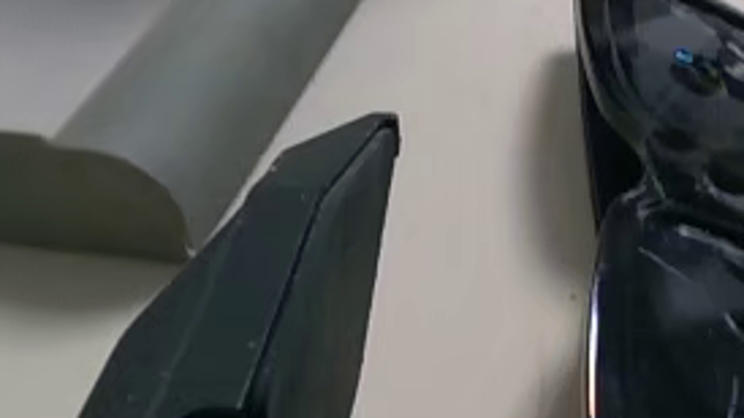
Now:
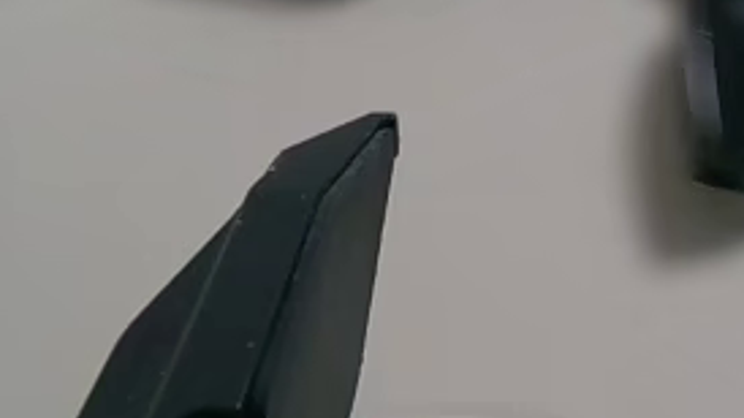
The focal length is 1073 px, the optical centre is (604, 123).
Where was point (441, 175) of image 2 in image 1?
out of view
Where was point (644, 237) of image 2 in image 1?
out of view
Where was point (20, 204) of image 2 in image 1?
out of view
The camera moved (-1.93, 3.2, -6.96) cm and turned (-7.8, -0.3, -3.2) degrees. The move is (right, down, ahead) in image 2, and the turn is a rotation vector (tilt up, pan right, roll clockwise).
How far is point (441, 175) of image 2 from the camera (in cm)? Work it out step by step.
Same point in image 1: out of view, so can't triangulate
Estimated depth ~ 21.7 cm
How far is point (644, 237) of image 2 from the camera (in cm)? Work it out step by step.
Same point in image 1: out of view, so can't triangulate
Estimated depth ~ 20.6 cm
